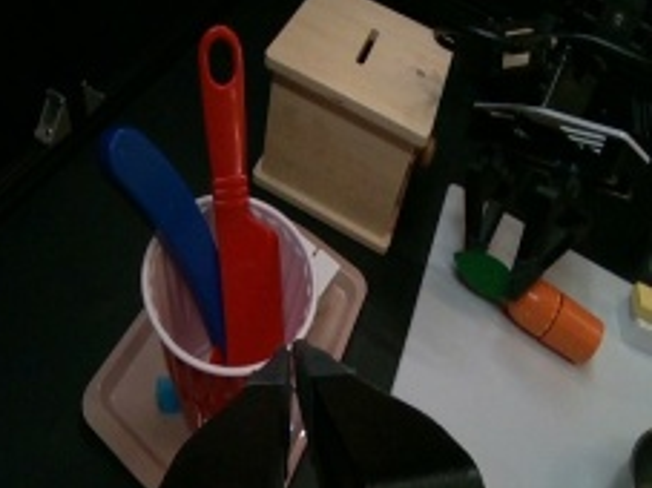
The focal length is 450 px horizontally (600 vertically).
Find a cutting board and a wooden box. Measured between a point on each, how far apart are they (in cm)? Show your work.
Cutting board: pixel (550, 437), depth ≈ 37.0 cm
Wooden box: pixel (357, 84), depth ≈ 38.5 cm
Offset in the image plane ≈ 27.4 cm
Depth offset = 38.5 - 37.0 = 1.5 cm
Straight-line distance = sqrt(offset in the image plane^2 + depth offset^2) = sqrt(27.4^2 + 1.5^2) = 27.4 cm
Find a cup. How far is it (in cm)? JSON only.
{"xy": [205, 388], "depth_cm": 23.9}
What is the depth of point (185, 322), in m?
0.30
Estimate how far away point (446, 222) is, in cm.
48.7
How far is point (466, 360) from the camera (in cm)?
39.7
